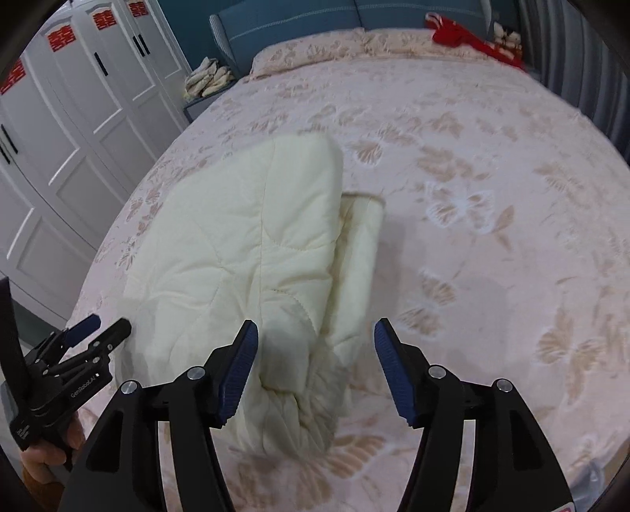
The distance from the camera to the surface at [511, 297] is 20.0 centimetres.
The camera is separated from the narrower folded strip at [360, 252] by 19.0 centimetres.
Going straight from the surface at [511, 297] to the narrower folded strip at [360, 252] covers 18.2 centimetres.
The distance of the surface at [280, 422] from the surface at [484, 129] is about 58.8 centimetres.
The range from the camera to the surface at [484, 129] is 36.8 centimetres.
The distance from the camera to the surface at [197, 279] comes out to 16.8 centimetres.
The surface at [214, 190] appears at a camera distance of 20.3 centimetres.
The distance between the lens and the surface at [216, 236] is 17.9 centimetres.
